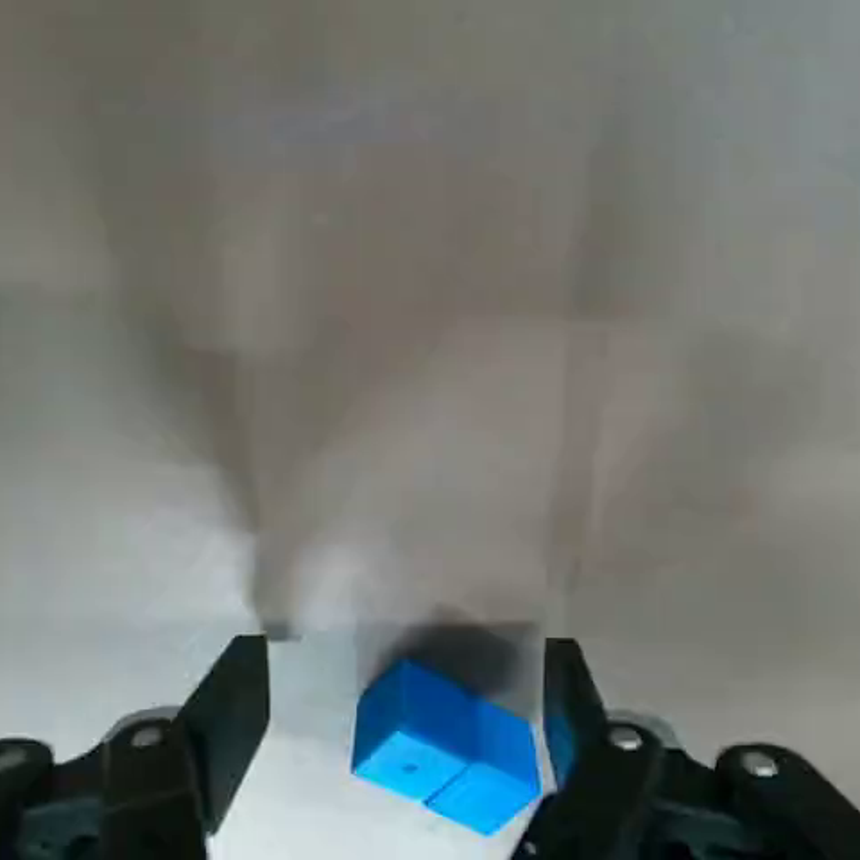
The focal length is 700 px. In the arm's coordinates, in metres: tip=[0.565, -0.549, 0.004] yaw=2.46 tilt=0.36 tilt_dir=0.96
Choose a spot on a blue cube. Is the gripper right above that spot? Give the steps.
Blue cube: at (447, 751)
Going straight down, the gripper lands at: (408, 665)
Offset right in the picture ≈ 0.008 m
Offset up in the picture ≈ -0.010 m
Picture right, in the arm's axes = (cos(yaw), sin(yaw)) = (cos(2.46), sin(2.46)) = (-0.777, 0.630)
Picture up, in the arm's axes = (-sin(yaw), cos(yaw)) = (-0.630, -0.777)
Move = offset right × picture right + offset up × picture up = 0.008 × (-0.777, 0.630) + (-0.010) × (-0.630, -0.777) = (0.000, 0.013) m
New position = tip + move = (0.565, -0.549) + (0.000, 0.013) = (0.565, -0.536) m
Length of the move = √(0.000² + 0.013²) = 0.013 m
Lined up (within 0.02 m)? 0.013 < 0.02, so yes
